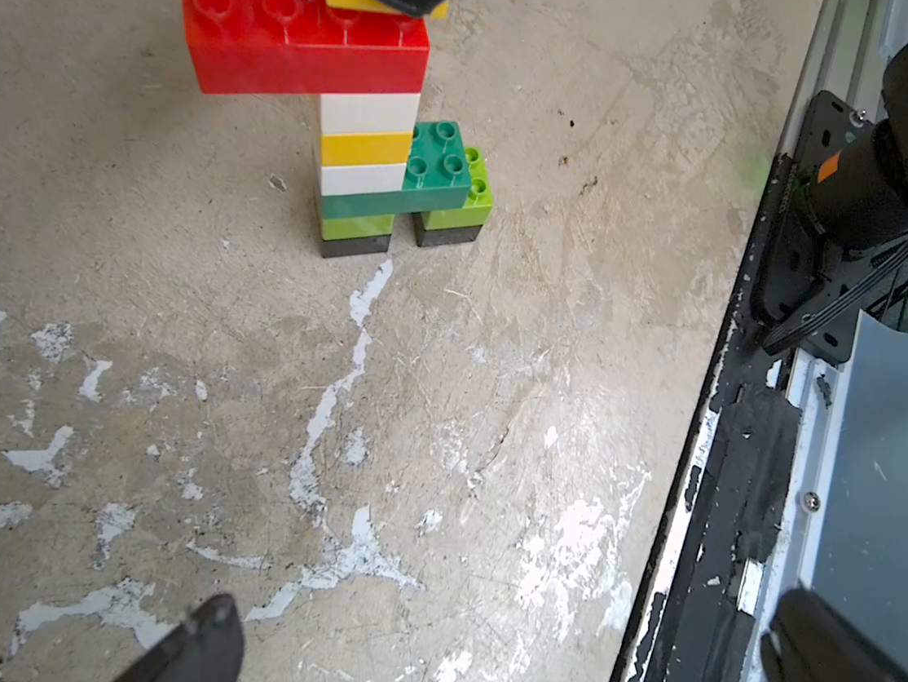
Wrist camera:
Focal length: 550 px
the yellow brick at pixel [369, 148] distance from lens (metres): 0.19
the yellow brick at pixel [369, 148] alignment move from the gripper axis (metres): 0.05 left, 0.05 up
